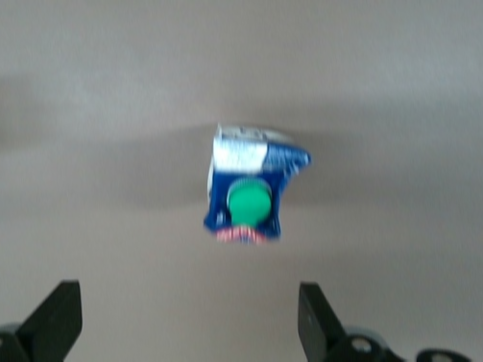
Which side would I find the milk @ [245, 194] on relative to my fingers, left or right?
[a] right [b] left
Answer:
a
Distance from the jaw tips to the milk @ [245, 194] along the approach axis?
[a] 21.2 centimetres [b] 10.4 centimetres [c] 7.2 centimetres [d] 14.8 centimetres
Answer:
b
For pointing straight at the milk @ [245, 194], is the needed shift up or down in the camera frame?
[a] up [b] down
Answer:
a
